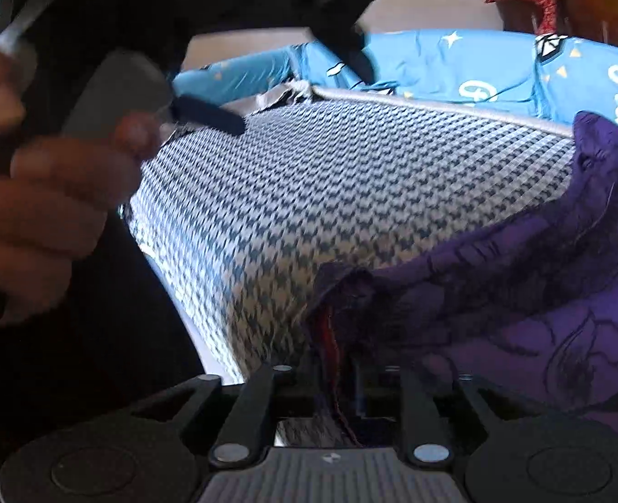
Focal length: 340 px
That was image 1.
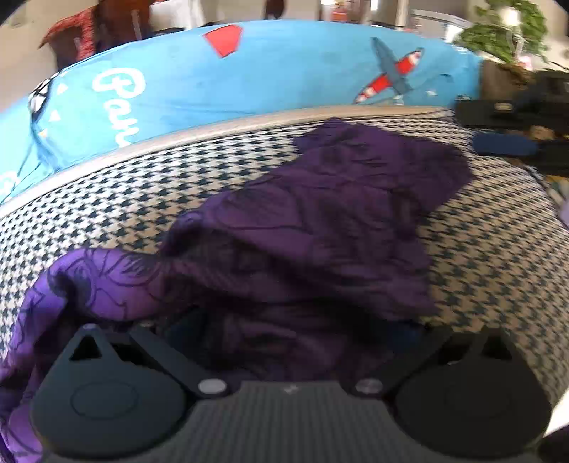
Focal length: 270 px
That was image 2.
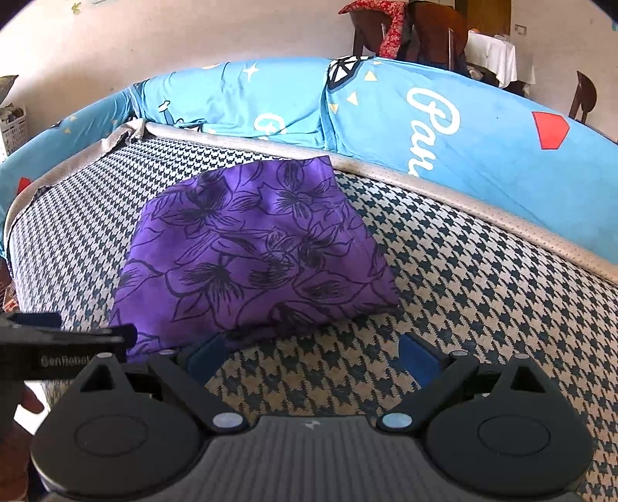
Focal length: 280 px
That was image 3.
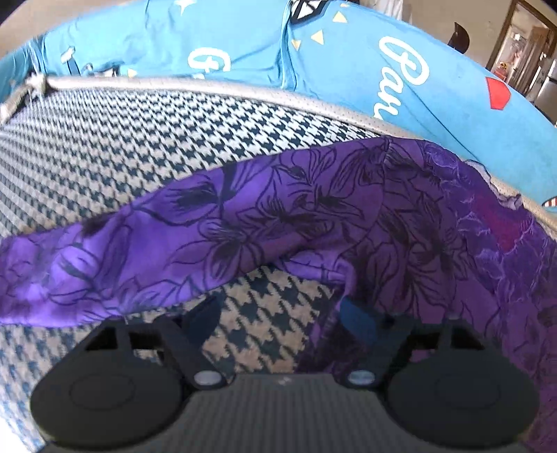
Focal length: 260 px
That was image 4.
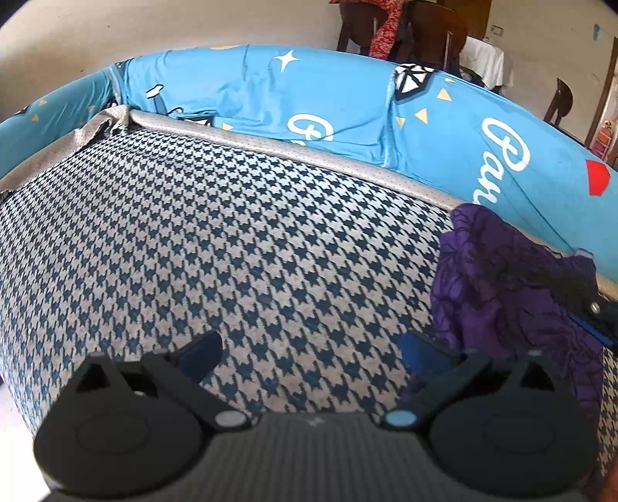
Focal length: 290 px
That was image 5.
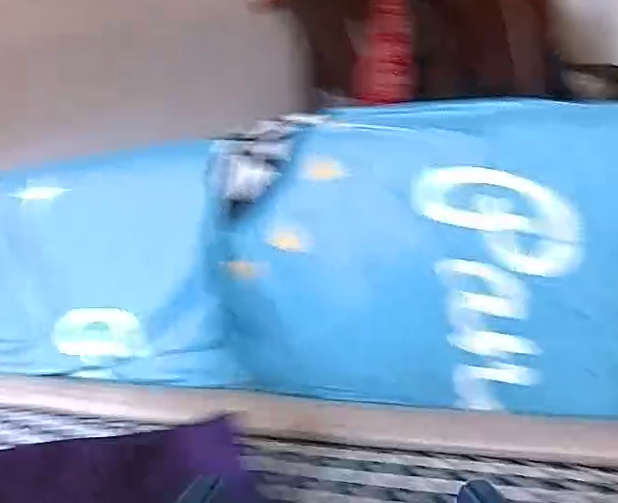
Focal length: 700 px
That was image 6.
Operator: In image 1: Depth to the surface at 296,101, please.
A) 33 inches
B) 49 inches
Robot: A) 33 inches
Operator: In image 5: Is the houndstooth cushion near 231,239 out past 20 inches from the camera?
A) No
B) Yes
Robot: A) No
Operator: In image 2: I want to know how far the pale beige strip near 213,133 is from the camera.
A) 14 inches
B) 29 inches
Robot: A) 14 inches
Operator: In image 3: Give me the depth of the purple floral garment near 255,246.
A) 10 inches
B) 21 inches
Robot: A) 10 inches
